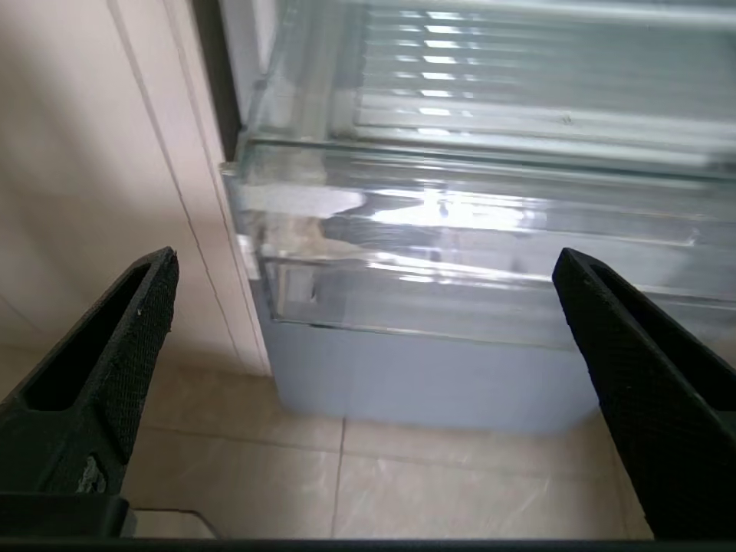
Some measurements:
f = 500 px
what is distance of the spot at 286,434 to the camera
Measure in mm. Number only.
1084

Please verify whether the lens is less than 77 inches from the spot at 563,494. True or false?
true

